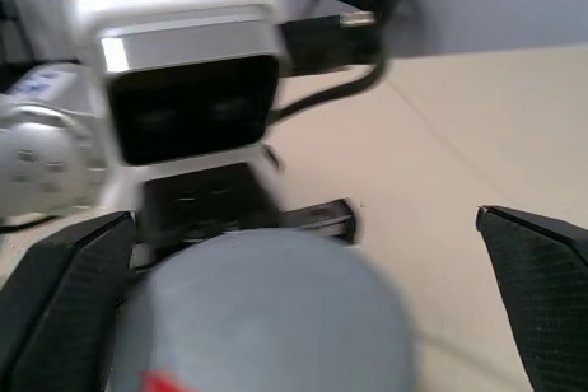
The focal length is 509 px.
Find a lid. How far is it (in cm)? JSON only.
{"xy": [261, 384], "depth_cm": 7.3}
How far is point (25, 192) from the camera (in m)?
0.222
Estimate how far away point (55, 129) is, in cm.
21.2
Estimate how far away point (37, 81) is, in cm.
22.7
